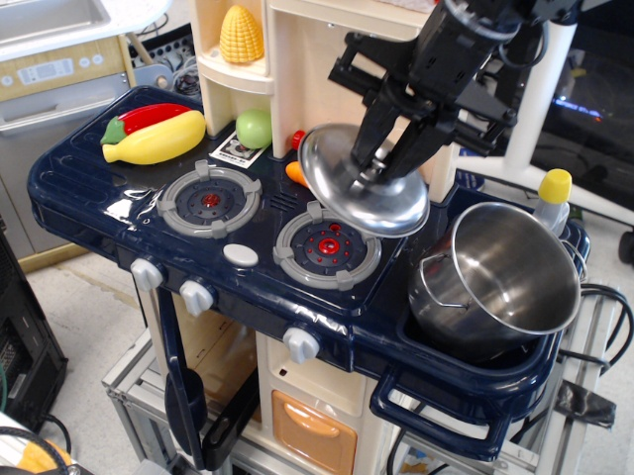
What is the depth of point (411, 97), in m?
0.330
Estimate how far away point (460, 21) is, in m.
0.269
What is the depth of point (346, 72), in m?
0.322
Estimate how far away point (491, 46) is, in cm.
27.5
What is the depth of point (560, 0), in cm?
26.5
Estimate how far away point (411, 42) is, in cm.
32.6
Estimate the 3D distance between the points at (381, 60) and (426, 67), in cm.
2.4
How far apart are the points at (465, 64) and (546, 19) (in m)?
0.040
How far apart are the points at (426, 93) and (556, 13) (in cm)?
6.9
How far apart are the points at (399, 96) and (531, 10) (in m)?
0.085
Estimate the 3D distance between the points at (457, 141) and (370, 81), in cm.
5.9
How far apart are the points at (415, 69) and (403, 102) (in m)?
0.026
